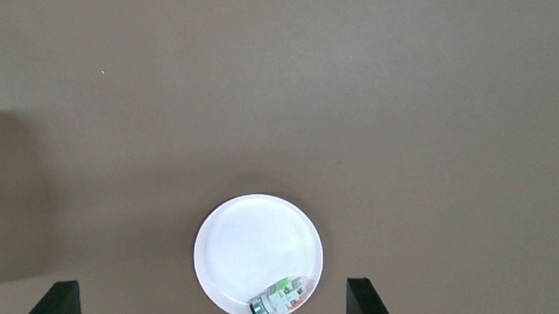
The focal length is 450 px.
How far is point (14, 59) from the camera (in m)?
0.664
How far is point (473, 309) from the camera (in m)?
0.641
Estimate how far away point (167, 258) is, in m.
0.665
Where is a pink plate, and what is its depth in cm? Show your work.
Pixel: (253, 244)
Opposite edges: (193, 257), (323, 257)
Size in the image = 323 - 193 = 130 px
Real size ≈ 18.4 cm
Depth = focal length × real size / size in the image = 450 × 18.4 / 130 = 63.7 cm
